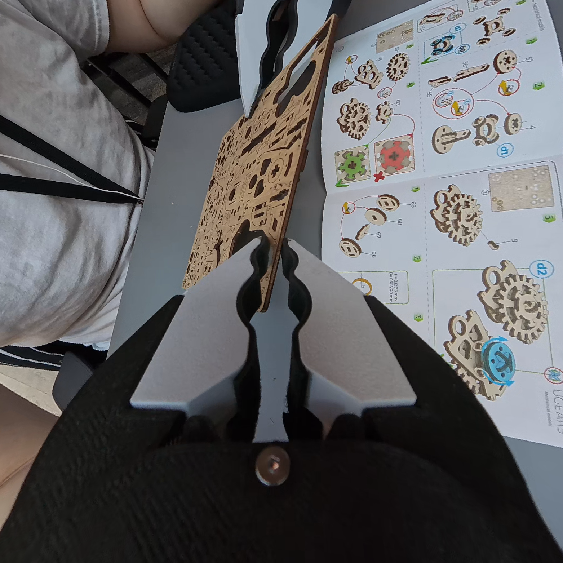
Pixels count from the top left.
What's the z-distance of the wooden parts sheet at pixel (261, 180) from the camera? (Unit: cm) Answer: 17.1 cm
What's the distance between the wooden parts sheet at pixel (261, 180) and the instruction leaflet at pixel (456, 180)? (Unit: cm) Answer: 12.5 cm
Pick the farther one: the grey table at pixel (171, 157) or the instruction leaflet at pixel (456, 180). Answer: The grey table
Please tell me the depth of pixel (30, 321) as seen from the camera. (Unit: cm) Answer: 30.8 cm
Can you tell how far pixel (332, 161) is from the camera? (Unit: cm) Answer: 21.9 cm
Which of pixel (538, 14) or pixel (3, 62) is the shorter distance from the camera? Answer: Pixel (538, 14)
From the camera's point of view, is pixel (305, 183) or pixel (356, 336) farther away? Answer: Pixel (305, 183)
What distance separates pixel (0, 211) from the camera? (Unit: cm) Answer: 27.0 cm
